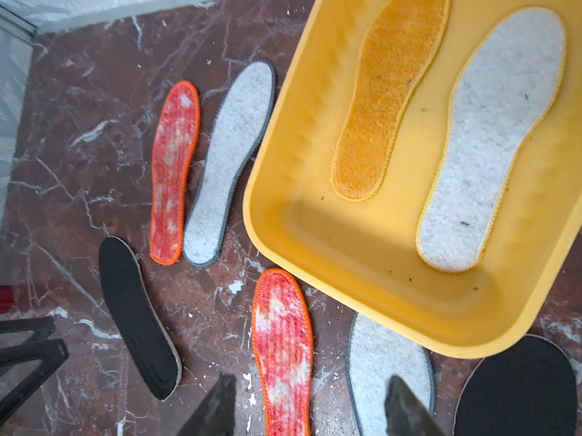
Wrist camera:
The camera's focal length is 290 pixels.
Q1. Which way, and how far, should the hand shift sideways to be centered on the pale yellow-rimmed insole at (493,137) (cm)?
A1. Looks like 16.7 cm right.

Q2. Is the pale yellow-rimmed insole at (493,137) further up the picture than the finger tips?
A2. Yes.

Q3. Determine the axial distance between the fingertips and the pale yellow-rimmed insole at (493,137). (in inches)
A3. The pale yellow-rimmed insole at (493,137) is 8.1 in ahead.

